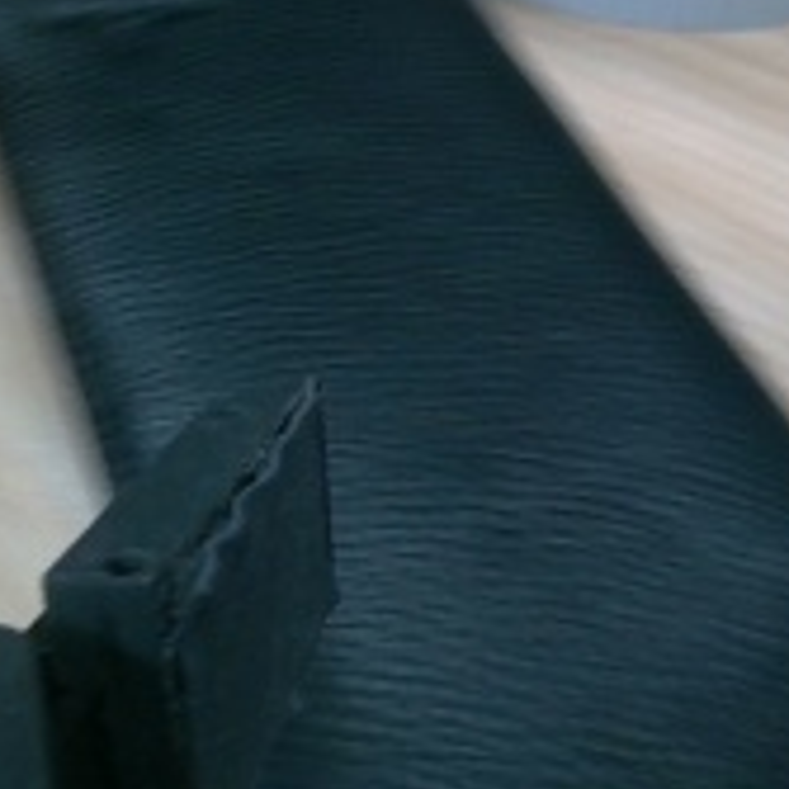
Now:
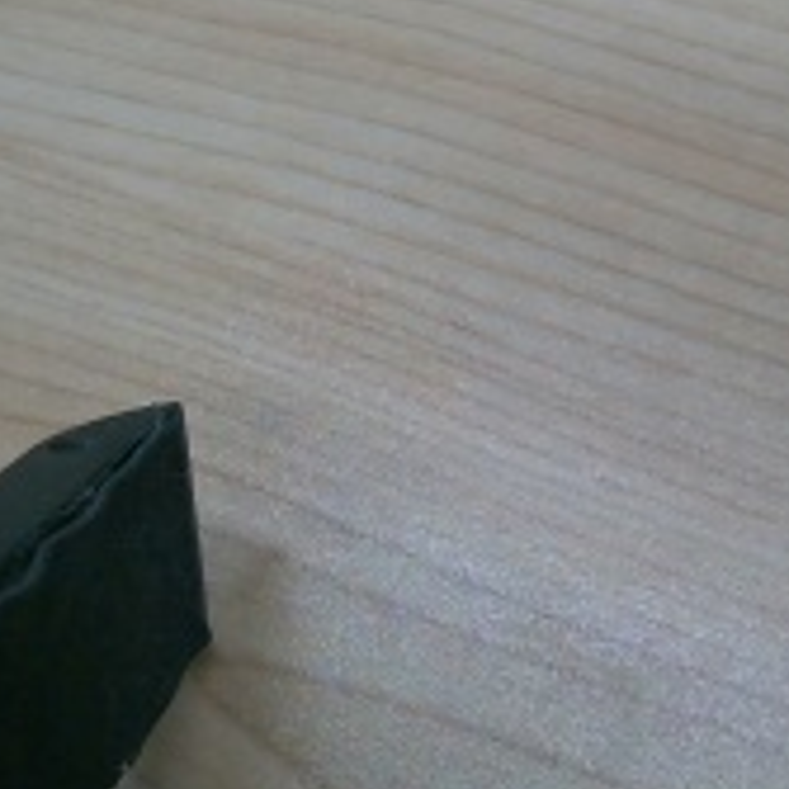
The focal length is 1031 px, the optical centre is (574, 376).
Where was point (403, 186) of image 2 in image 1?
out of view
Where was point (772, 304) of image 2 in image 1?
out of view
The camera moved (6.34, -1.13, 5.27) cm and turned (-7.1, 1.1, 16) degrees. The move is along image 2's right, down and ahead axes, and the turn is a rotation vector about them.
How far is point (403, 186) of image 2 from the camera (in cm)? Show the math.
Match in image 1: out of view, so can't triangulate
Depth by eye ≈ 12.3 cm
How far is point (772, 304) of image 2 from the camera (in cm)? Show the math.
Match in image 1: out of view, so can't triangulate
Depth by eye ≈ 11.4 cm
